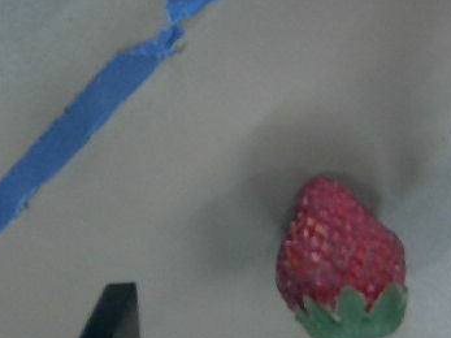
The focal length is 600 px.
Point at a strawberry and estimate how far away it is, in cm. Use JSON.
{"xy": [341, 267], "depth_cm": 13.7}
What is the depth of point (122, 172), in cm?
15.9
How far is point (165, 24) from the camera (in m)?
0.143
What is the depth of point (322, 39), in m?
0.143
